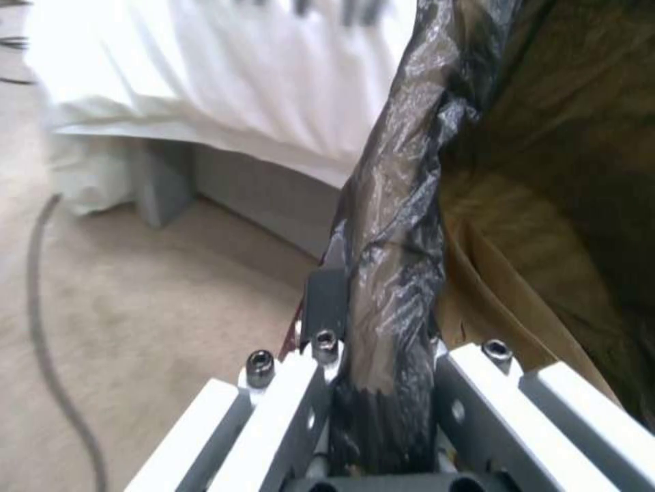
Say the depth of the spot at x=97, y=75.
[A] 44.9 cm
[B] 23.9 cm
A
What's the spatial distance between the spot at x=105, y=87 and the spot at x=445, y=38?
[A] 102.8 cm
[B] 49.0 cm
B
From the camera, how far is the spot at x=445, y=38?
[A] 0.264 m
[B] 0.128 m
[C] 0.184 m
B
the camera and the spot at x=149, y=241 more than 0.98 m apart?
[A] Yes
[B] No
B
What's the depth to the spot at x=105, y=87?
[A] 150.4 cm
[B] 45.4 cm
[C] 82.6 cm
B
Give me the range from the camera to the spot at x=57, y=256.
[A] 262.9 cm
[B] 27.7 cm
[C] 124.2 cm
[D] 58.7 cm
D
